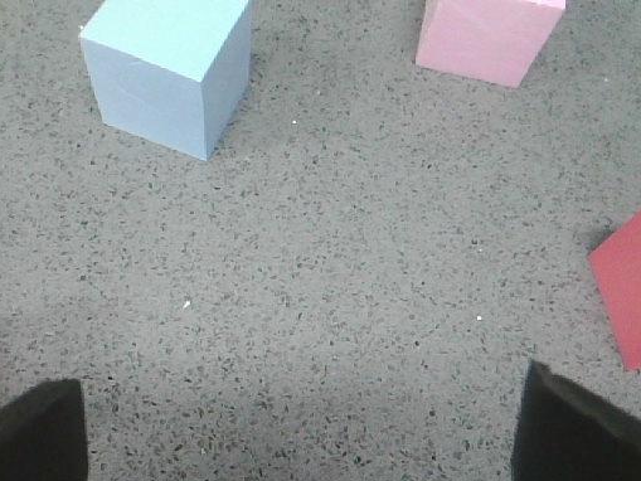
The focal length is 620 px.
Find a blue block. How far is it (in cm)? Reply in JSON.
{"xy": [166, 62], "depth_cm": 27.5}
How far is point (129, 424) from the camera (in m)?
0.266
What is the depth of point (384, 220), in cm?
32.2
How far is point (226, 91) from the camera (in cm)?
31.3
